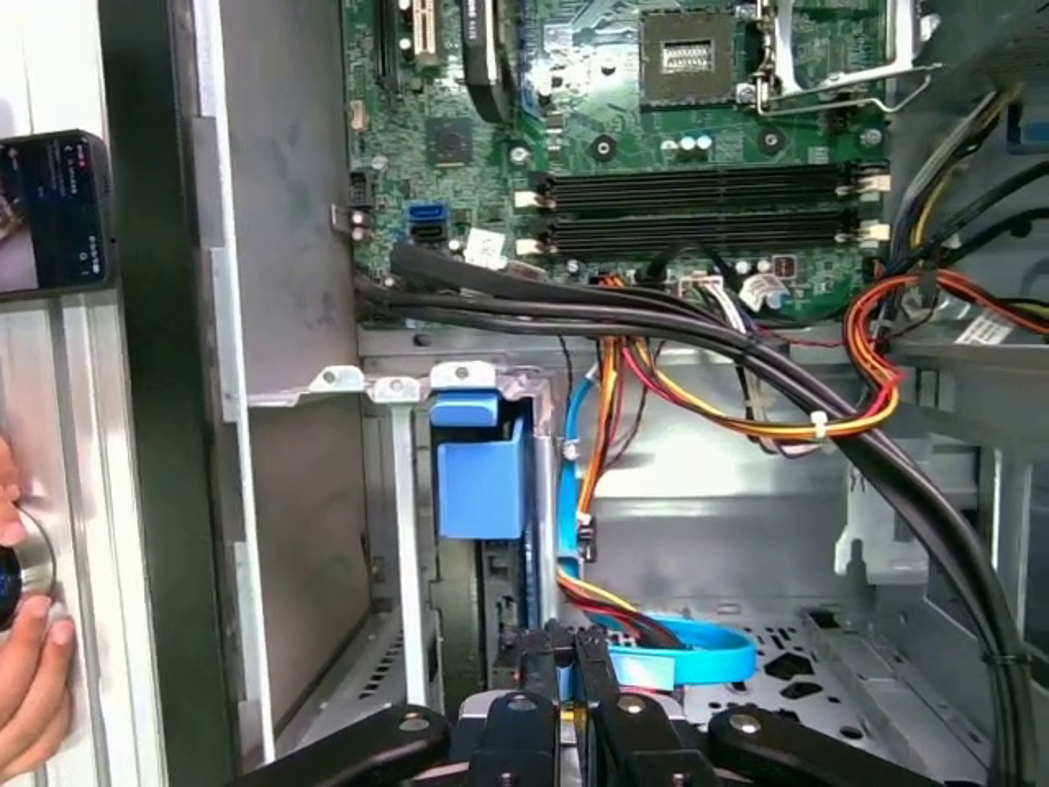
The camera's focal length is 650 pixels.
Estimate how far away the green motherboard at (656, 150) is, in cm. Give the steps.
Physical size ≈ 22.6 cm
Opposite edges: (350, 124), (848, 167)
Size in the image = √((848 - 350)² + (167 - 124)²) = 500 px
Distance from the camera = focal length × physical size / size in the image = 650 × 22.6 / 500 = 29.4 cm
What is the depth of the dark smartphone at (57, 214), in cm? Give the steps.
Physical size ≈ 8.1 cm
Opposite edges: (57, 133), (57, 294)
Size in the image = 294 - 133 = 161 px
Distance from the camera = focal length × physical size / size in the image = 650 × 8.1 / 161 = 32.7 cm
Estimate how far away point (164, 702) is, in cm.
16.9
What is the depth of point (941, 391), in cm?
25.1
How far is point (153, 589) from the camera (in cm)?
16.6
